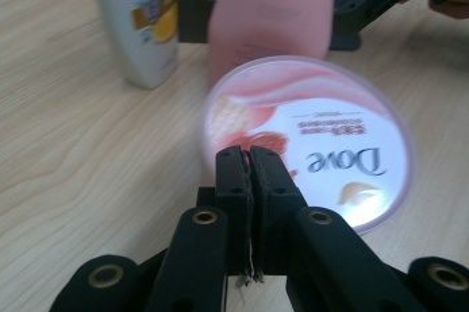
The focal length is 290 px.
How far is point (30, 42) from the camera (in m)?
0.24
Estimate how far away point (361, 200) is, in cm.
10.4
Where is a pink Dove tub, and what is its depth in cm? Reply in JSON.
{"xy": [308, 153], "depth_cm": 11.1}
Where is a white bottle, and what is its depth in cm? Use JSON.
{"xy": [143, 37], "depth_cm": 18.4}
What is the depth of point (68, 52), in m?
0.24
